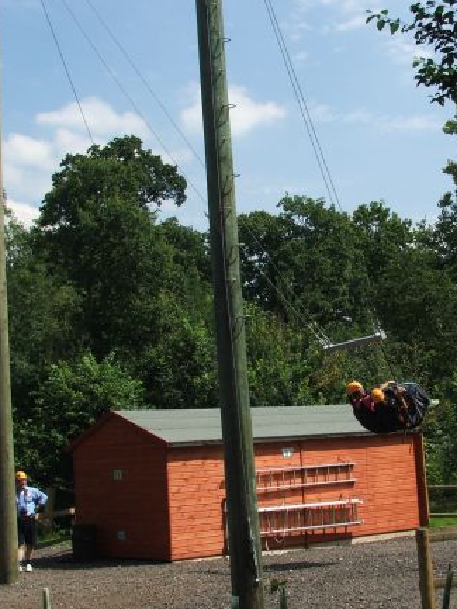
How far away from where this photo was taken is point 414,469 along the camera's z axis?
24558mm

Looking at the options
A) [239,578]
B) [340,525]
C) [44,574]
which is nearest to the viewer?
[239,578]

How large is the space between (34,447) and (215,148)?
73.4ft

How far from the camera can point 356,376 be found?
39.0m

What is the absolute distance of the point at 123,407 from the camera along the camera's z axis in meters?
32.8

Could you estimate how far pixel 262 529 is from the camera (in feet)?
69.5

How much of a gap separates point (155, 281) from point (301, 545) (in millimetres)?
23848

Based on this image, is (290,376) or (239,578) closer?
(239,578)

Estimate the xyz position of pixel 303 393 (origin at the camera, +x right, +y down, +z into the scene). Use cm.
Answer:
(252, 299, 3636)

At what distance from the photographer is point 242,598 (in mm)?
11444

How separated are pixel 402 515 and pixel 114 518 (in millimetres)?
6560

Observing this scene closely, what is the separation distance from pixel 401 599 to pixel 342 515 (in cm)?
1027

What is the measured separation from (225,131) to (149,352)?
2862 centimetres

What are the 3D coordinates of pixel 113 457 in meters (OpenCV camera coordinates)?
(-2.35, 3.13, 22.08)

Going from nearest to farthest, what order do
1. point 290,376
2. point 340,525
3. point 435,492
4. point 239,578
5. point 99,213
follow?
point 239,578
point 340,525
point 435,492
point 290,376
point 99,213

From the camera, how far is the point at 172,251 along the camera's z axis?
46318 millimetres

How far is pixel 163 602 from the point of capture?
13.8 metres

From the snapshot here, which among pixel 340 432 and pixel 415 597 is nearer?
pixel 415 597

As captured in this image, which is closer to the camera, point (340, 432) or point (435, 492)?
point (340, 432)

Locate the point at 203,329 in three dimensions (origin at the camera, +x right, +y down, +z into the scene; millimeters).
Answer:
(-913, 913, 38902)

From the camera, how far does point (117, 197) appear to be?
45894mm

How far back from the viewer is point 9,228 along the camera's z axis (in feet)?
184

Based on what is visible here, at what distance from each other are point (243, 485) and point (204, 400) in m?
26.4
